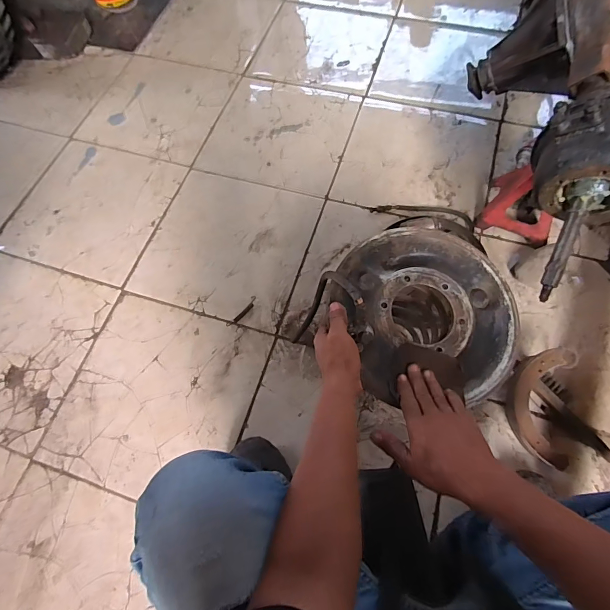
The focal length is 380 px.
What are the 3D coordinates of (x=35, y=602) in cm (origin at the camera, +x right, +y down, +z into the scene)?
(-48.1, 53.1, 67.3)

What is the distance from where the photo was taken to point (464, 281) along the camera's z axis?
0.573 m

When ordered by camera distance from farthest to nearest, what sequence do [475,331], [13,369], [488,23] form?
[488,23]
[13,369]
[475,331]

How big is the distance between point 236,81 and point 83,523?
4.087 ft

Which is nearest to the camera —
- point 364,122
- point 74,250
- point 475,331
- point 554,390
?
point 475,331

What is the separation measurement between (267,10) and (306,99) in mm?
477

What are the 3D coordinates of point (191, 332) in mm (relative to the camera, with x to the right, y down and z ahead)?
(-265, 65, 881)

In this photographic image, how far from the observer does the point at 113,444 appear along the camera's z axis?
0.786m

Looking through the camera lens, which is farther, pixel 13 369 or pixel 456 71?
pixel 456 71

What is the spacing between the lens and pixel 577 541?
31.0 centimetres

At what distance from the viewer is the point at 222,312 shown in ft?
2.935

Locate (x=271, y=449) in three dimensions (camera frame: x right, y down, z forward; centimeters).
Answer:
(-6.4, 27.6, 72.2)

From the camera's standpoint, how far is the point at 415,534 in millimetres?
571

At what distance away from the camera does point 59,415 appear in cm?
82.9

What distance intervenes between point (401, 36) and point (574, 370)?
1154 millimetres

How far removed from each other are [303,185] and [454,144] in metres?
0.450

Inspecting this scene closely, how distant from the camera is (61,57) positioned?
1303 mm

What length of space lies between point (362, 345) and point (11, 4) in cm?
160.7

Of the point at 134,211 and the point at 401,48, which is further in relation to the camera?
the point at 401,48

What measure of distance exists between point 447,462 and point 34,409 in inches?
34.19

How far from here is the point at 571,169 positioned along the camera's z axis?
0.586 m

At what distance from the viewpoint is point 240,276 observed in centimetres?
92.9

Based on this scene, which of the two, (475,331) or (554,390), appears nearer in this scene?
(475,331)
